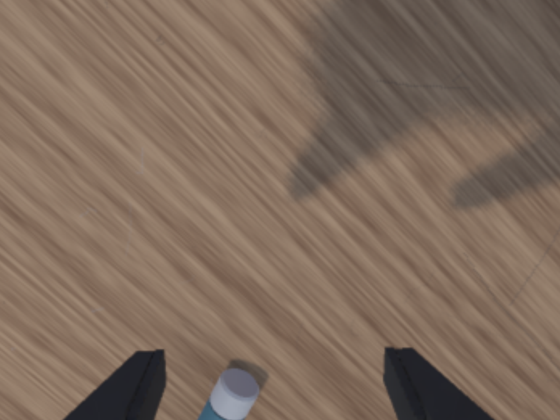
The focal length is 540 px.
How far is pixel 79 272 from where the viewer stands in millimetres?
195

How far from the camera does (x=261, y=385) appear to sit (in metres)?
0.204

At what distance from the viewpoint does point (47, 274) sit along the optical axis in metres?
0.197

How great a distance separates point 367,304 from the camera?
18.6cm
